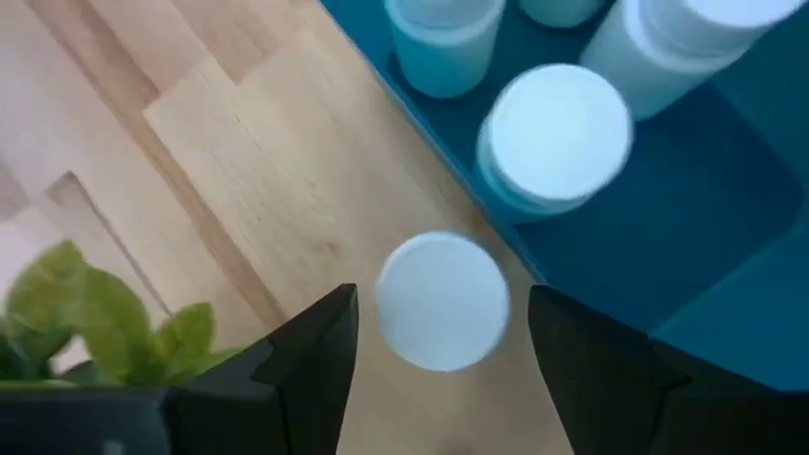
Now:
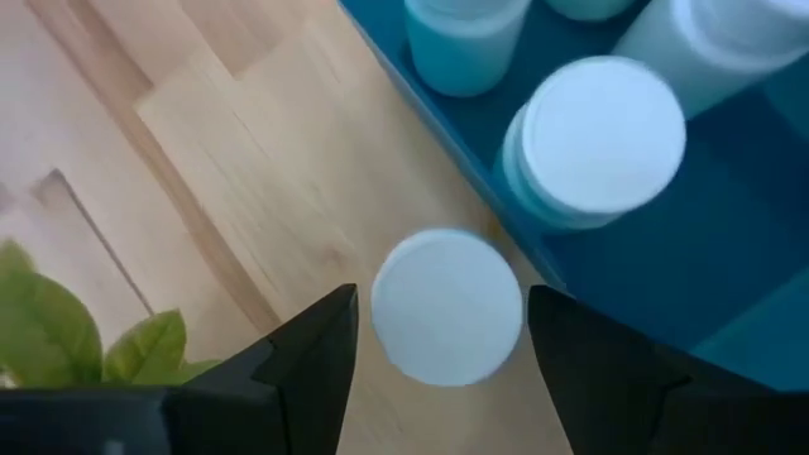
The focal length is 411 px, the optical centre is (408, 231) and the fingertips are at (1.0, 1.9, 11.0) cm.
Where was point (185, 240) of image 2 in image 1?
[191, 235]
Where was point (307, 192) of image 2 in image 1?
[304, 189]
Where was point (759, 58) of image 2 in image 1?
[703, 61]
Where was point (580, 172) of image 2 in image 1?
[542, 164]
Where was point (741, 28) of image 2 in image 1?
[683, 36]
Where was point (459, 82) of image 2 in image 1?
[442, 85]
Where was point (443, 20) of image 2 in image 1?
[424, 30]
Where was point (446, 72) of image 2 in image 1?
[430, 76]
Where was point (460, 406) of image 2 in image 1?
[454, 386]
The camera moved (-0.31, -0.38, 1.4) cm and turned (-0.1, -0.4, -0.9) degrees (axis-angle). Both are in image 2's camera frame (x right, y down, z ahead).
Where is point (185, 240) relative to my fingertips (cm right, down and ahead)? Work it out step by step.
In image 1: (191, 235)
Lens distortion: small
With the camera's turn undone = (191, 235) rotated by (0.1, 0.4, 0.9) degrees = (195, 231)
Parallax in x = 195 - 185 = 10 px
Pixels from centre = 195 - 408 = -213 px
Depth = (focal length × move right - pixels from centre × move ahead) / parallax = (411 × (-0.31) - (-213) × 1.4) / 10 = (-127.41 - (-298.2)) / 10 = 170.79 / 10 = 17.1 cm
Right of the camera = (x - centre x) × depth / focal length = (185 - 408) × 17.1 / 411 = -9.3 cm
Down from the camera = (y - centre y) × depth / focal length = (240 - 231) × 17.1 / 411 = 0.4 cm
From the fingertips = (right, down, depth) - fingertips = (-9.3, 0.4, 17.1) - (1.0, 1.9, 11.0) = (-10.3, -1.5, 6.1) cm
Between the fingers? no
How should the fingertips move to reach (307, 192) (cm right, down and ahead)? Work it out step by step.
In image 1: (304, 189)
Lens distortion: small
With the camera's turn undone = (304, 189) rotated by (0.1, 0.4, 0.9) degrees = (308, 187)
Parallax in y = 187 - 192 = -5 px, too small to triangulate
Depth ≈ 17.0 cm
Right of the camera = (x - centre x) × depth / focal length = (307 - 408) × 17.0 / 411 = -4.2 cm
Down from the camera = (y - centre y) × depth / focal length = (192 - 231) × 17.0 / 411 = -1.6 cm
From the fingertips = (right, down, depth) - fingertips = (-4.2, -1.6, 17.0) - (1.0, 1.9, 11.0) = (-5.2, -3.5, 6.0) cm
Between the fingers? no
